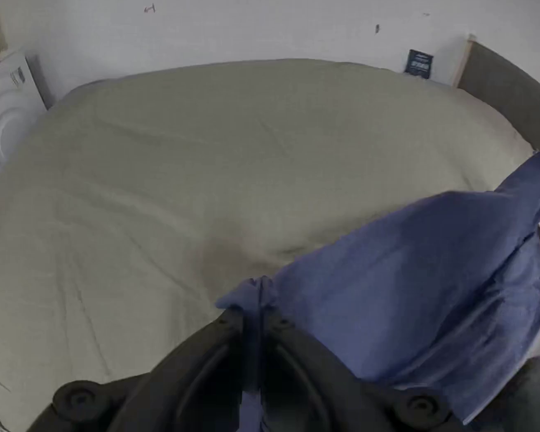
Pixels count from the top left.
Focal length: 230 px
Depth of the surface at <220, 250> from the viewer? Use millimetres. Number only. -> 286
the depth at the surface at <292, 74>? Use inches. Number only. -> 27.0
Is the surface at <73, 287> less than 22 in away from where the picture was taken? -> yes
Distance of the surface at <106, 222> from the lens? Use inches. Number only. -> 11.7
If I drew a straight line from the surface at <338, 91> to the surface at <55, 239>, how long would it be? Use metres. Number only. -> 0.764
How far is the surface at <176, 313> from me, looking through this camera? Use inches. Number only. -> 9.3
